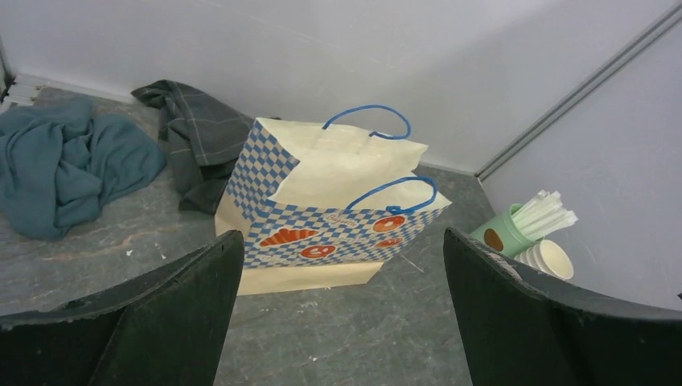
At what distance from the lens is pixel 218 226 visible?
614mm

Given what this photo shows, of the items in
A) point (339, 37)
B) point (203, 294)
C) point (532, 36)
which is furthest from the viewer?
point (532, 36)

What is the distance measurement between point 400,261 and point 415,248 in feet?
0.216

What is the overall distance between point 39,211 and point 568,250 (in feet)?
3.517

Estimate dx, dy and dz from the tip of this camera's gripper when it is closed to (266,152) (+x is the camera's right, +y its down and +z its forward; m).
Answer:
(-0.099, -0.071, 0.288)

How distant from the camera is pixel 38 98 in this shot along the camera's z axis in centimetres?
60.7

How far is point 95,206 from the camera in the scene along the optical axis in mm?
515

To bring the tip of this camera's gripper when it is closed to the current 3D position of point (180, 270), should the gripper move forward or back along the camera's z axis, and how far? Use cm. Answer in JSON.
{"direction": "back", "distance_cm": 5.2}

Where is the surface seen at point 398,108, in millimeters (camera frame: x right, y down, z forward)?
(128, -209, 854)

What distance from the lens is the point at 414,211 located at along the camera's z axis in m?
0.453

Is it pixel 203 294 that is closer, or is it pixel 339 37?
pixel 203 294

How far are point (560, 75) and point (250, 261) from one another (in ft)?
2.792

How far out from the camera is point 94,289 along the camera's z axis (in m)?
0.481

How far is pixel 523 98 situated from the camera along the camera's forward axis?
2.932 ft

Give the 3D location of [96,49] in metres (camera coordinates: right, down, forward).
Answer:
(-0.450, -0.260, 0.617)

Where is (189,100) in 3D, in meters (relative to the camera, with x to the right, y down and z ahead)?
(-0.312, -0.187, 0.686)

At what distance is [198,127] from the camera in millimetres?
639

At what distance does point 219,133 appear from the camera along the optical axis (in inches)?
25.49

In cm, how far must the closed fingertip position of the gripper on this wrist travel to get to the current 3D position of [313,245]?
32.8

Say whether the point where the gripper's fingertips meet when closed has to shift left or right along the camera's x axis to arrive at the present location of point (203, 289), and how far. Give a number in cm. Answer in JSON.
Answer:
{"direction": "left", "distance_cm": 4.2}

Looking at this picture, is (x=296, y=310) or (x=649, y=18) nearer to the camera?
(x=296, y=310)

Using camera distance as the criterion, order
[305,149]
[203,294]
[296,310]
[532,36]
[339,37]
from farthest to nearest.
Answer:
[532,36], [339,37], [296,310], [305,149], [203,294]

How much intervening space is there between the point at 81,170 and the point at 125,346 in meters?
0.571

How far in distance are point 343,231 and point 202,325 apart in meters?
0.350

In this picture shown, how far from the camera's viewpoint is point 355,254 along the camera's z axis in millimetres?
545

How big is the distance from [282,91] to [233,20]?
0.176m

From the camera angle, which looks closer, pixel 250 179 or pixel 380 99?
pixel 250 179
